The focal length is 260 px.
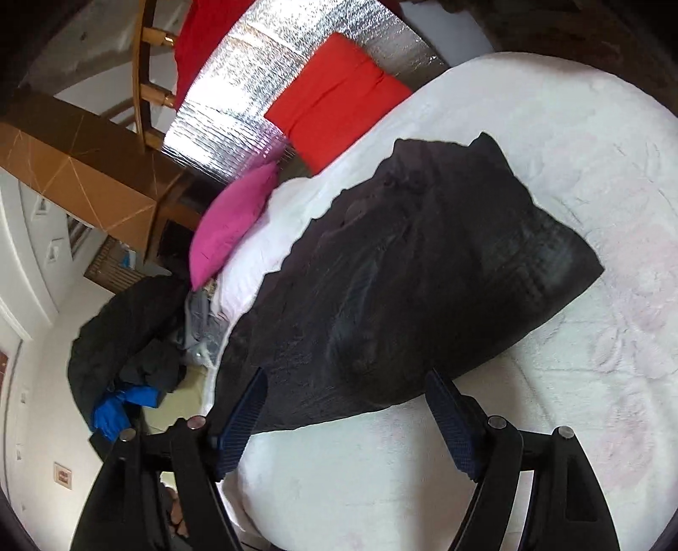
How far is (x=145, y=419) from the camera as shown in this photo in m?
0.600

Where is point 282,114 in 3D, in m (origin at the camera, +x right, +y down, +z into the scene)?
(-0.197, -0.601, 0.715)

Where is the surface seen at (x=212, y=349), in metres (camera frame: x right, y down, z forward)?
(-0.418, 0.185, 0.764)

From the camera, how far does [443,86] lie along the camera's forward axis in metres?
0.379

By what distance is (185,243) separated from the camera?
963 millimetres

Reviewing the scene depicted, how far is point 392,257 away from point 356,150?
43.8 centimetres

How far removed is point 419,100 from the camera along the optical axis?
0.426 meters

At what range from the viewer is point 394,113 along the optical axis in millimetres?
487

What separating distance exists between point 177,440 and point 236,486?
0.447m

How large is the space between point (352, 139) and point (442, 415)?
69.2 centimetres

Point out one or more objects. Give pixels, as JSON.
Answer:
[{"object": "white bedspread", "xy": [572, 178]}]

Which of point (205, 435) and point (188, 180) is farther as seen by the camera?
point (188, 180)

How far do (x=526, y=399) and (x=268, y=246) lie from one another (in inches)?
24.61

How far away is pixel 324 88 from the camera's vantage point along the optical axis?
0.609 meters

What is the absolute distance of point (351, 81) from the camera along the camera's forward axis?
1.847ft

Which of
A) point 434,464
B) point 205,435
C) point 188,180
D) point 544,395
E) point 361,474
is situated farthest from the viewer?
point 188,180

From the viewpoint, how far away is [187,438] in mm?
62

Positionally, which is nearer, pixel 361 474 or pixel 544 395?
pixel 544 395
